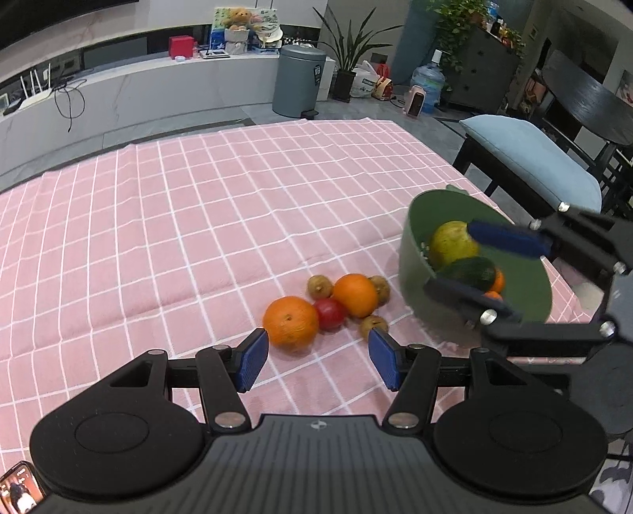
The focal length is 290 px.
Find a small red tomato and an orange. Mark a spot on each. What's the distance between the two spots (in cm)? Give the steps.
Small red tomato: at (330, 311), depth ≈ 25.8 cm
Orange: at (355, 290), depth ≈ 25.8 cm
Gap across the image ≈ 2.8 cm
Depth gap = 25.8 - 25.8 = 0.0 cm
Total distance = √(gap across the image² + depth gap²) = √(2.8² + 0.0²) = 2.8 cm
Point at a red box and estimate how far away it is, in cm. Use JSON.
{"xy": [181, 45], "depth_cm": 114.1}
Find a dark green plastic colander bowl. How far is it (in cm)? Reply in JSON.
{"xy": [528, 290], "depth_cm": 28.5}
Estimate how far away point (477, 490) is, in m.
0.037
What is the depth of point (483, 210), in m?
0.334
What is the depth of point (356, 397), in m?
0.232
